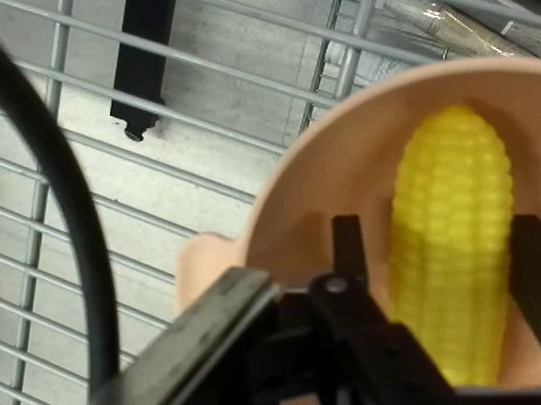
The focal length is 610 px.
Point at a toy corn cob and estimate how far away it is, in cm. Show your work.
Position in the image: (451, 215)
Opposite edges: (390, 242), (507, 247)
Size in pixels = sqrt((507 - 390)^2 + (247 - 242)^2) = 117 px
Physical size ≈ 3.1 cm
Depth = focal length * physical size / size in pixels = 610 * 3.1 / 117 = 16.2 cm
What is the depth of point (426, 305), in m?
0.164
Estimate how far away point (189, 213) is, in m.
1.004
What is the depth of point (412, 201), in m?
0.162
